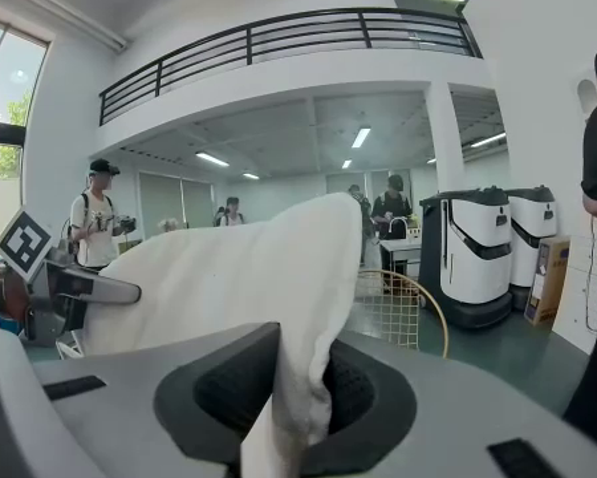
### Is the point at <454, 246> more in the foreground than the point at <155, 153>?
yes

### depth of the point at <138, 82> relative to the point at <435, 205>, how much more
Report lengths in feet. Digits only.
2.3

### Compared with the point at <215, 141>, is the point at <336, 97> closer to the camera?
yes

### Work out how far the point at <155, 153> is from the point at <336, 97>. Report lengths in feet. Digits only.
13.3

### Can you measure the point at <215, 141> to the point at <454, 246>? Report lengths in feet. Digits only.
13.7

